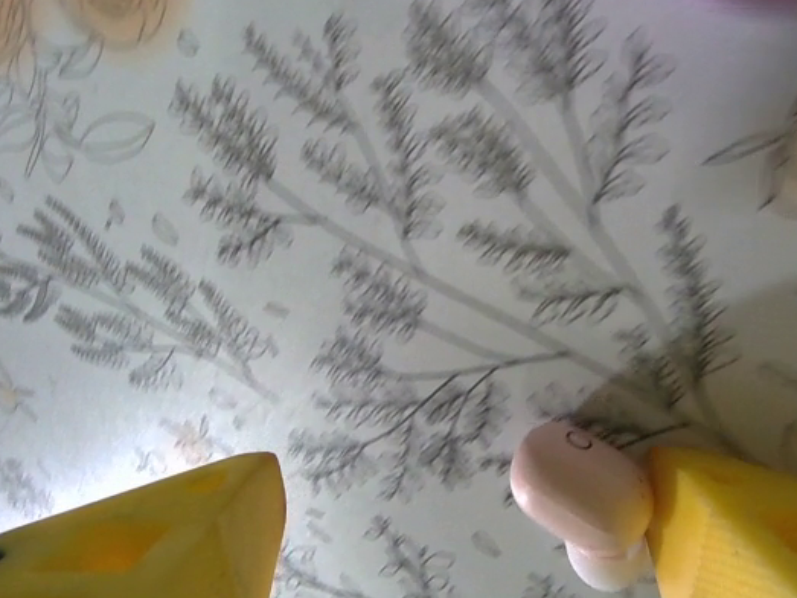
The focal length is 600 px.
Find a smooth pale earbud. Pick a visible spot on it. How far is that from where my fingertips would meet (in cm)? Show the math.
Where the fingertips would meet: pixel (463, 478), depth: about 9.3 cm
Smooth pale earbud: pixel (578, 487), depth: about 8.7 cm
Forward = object depth - fingertip depth = 8.7 - 9.3 = -0.6 cm
Right of the fingertips: about 1.7 cm
Down from the fingertips: about -0.1 cm
Total distance = sqrt(forward^2 + right^2 + down^2) = sqrt((-0.6)^2 + 1.7^2 + (-0.1)^2) = 1.8 cm
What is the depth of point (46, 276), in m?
0.137
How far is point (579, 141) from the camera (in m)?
0.085
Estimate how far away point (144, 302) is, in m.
0.127
